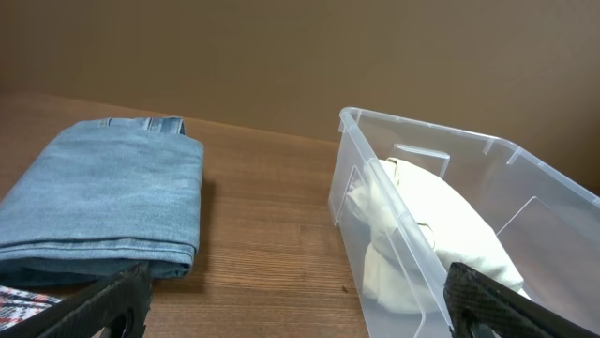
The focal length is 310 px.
Question: For the next grasp on the folded jeans seen at (104, 192), shift left or shift right?
Answer: Left

Question: Tell me the distance from the camera to the folded jeans seen at (104, 192).
Answer: 29.3 cm

